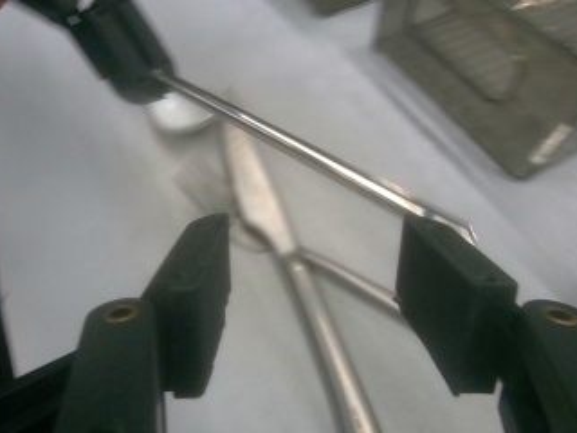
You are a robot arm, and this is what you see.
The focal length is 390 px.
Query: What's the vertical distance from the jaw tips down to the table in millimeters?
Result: Roughly 87 millimetres
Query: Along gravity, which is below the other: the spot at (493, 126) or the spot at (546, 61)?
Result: The spot at (493, 126)
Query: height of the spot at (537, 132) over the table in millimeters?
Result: Roughly 37 millimetres
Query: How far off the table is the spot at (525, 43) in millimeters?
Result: Roughly 70 millimetres
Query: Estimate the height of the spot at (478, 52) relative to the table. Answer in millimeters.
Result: Roughly 51 millimetres
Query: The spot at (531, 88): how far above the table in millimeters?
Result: Roughly 54 millimetres
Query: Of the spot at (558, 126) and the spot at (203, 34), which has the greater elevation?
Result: The spot at (558, 126)
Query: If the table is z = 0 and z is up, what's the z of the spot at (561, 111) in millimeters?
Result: Roughly 53 millimetres
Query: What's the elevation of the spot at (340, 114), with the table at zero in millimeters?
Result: Roughly 0 millimetres
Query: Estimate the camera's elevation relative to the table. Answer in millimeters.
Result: Roughly 186 millimetres
